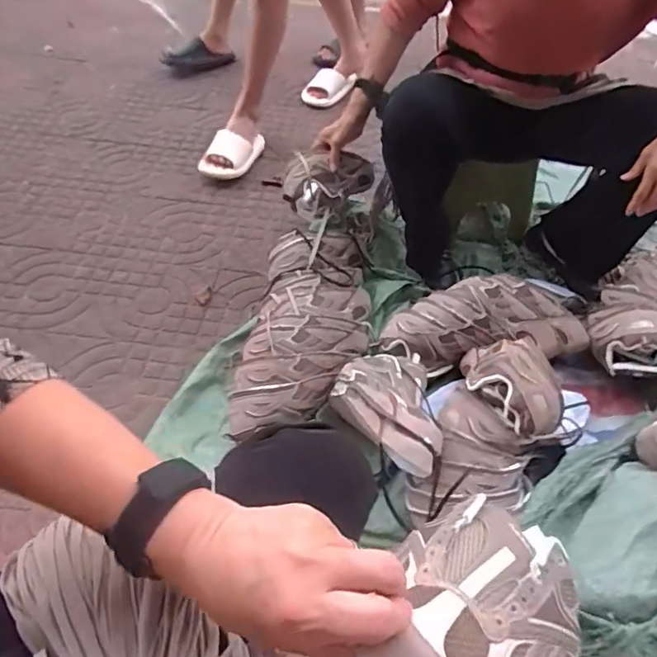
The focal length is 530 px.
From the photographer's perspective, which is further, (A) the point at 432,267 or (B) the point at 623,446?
(A) the point at 432,267

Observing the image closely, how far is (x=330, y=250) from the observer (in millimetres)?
1170

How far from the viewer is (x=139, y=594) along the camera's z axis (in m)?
0.362

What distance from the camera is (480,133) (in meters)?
1.208

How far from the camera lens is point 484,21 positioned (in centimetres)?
102.5

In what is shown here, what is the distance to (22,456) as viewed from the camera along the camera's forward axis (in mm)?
310

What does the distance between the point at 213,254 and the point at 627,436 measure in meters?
0.983

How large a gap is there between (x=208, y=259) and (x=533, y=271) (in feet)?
2.657

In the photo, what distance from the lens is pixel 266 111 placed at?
1.748 m

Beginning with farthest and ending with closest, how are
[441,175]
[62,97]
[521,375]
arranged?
[62,97] → [441,175] → [521,375]

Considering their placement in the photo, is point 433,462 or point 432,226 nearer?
point 433,462

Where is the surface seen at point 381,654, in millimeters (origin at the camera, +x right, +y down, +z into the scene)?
(28, 172, 277)

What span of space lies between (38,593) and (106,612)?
0.207 ft

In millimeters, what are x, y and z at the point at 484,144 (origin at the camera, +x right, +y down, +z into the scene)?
(368, -432, 1241)

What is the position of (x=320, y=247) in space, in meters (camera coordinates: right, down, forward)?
(-0.017, -0.177, 1.149)

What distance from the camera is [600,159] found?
4.184 ft

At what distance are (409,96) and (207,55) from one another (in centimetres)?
123.2

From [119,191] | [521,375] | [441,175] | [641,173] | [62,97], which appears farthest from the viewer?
[62,97]

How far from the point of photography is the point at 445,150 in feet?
3.620

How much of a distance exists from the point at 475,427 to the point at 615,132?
2.732 feet

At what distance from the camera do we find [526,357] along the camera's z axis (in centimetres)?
85.2

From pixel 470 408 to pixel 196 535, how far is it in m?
0.654

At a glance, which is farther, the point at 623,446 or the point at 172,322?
the point at 172,322
